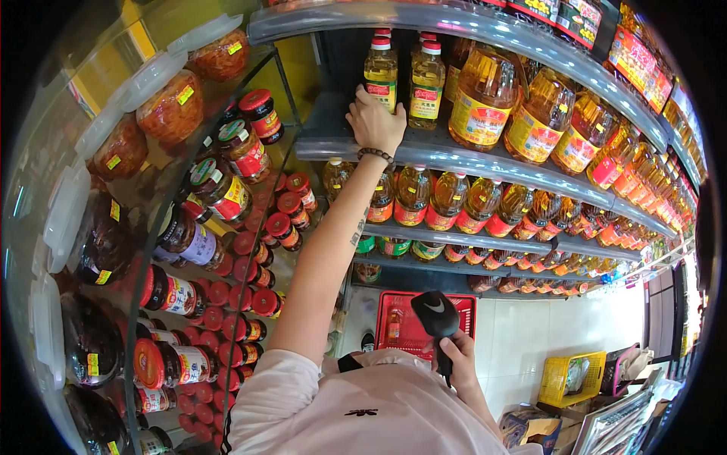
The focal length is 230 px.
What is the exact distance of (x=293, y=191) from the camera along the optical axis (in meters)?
0.615

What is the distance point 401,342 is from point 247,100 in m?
1.272

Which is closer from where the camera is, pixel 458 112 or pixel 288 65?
pixel 458 112

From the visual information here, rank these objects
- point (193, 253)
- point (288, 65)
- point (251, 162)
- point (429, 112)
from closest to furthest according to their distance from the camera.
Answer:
1. point (193, 253)
2. point (251, 162)
3. point (429, 112)
4. point (288, 65)

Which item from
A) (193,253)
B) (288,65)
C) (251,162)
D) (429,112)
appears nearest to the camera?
(193,253)

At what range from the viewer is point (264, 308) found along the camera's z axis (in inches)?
19.35

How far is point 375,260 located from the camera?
123.4cm

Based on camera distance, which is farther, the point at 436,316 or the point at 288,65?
the point at 288,65

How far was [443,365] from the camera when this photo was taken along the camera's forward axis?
373mm

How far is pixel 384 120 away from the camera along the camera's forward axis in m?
0.385

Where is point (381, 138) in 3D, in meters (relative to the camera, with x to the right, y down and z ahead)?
(0.038, -0.177, 0.395)

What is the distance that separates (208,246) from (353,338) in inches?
56.79

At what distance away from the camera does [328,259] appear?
343mm

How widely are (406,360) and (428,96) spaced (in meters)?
0.623

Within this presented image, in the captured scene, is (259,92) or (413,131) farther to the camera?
(413,131)

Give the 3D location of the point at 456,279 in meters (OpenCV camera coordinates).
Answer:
(0.674, 0.297, 1.516)

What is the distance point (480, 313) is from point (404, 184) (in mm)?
1637

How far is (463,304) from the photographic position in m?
1.101

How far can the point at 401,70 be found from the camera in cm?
45.0

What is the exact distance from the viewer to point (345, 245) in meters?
0.366

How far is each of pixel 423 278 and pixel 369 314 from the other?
1.550ft

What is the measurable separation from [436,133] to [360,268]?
103.2cm

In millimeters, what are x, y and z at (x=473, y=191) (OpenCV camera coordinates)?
(336, -133, 626)
